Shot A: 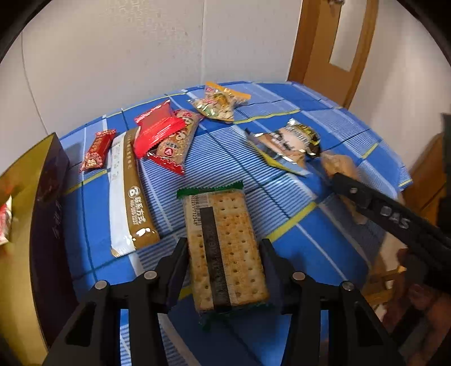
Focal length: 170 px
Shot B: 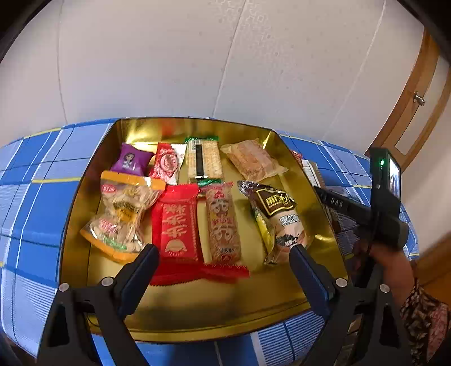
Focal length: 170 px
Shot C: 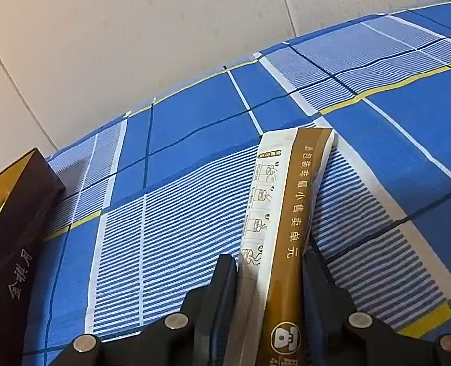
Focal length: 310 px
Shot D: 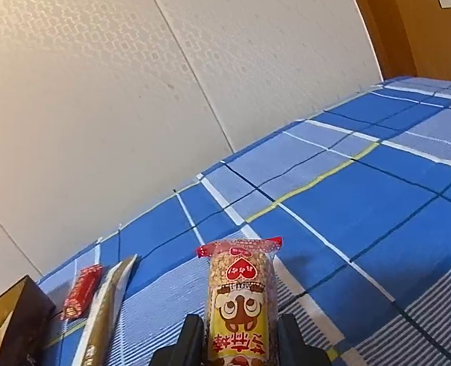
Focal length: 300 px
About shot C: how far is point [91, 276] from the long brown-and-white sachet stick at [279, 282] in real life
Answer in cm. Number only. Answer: 13.1
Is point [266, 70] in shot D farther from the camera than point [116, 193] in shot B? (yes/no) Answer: yes
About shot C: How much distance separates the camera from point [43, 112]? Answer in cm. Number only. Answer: 39.1
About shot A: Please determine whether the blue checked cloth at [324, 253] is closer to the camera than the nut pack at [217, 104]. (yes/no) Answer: yes
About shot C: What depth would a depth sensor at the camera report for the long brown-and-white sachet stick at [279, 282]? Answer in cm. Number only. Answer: 11.4
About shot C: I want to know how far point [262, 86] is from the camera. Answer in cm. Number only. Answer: 27.6
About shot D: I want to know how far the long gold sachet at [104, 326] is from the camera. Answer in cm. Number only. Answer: 21.5
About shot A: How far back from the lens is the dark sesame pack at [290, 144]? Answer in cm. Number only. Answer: 17.3
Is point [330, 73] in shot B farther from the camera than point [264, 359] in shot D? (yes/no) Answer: yes
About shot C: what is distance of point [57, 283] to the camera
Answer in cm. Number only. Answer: 19.2
